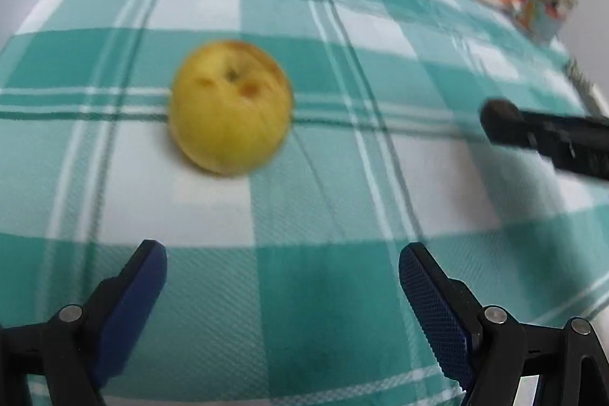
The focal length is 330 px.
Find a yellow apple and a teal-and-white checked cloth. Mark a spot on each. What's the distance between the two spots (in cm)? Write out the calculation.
Yellow apple: at (232, 99), depth ≈ 14.3 cm
Teal-and-white checked cloth: at (283, 356), depth ≈ 12.4 cm
Gap across the image ≈ 11.2 cm
Depth gap = 14.3 - 12.4 = 1.9 cm
Straight-line distance = sqrt(gap across the image^2 + depth gap^2) = sqrt(11.2^2 + 1.9^2) = 11.4 cm
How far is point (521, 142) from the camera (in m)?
0.174
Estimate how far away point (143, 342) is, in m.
0.116
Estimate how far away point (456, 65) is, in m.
0.309
